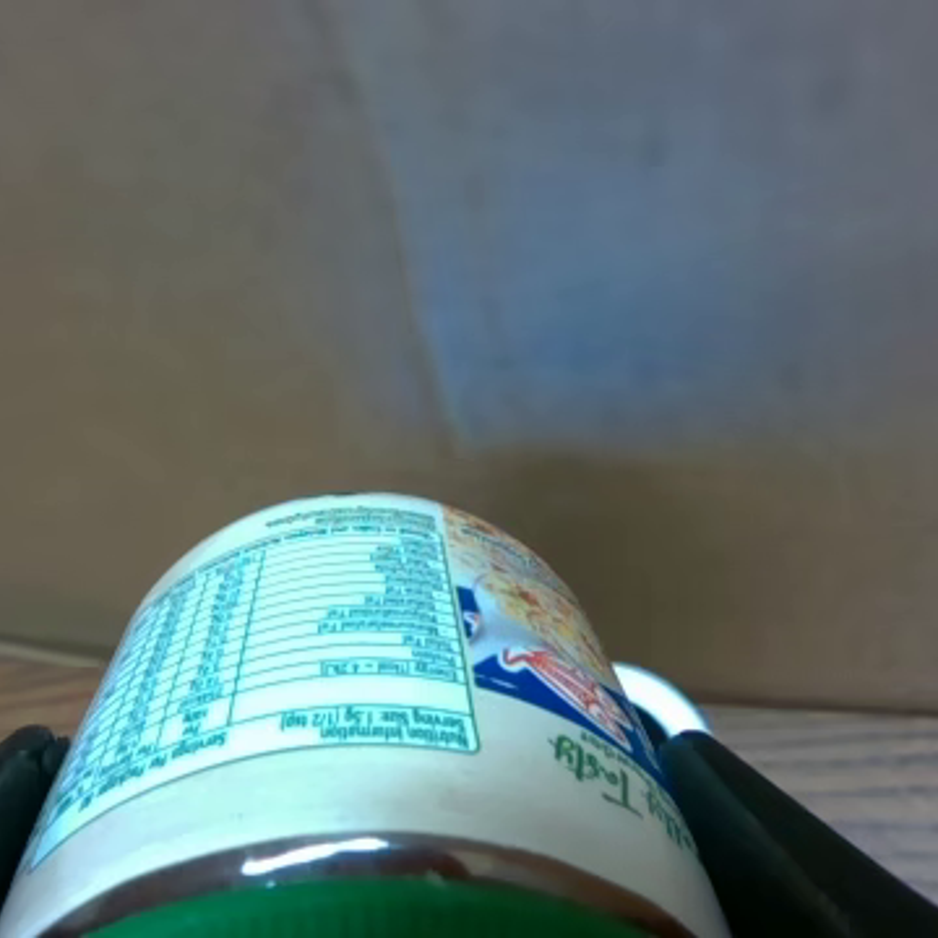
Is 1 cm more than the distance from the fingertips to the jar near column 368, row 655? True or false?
False
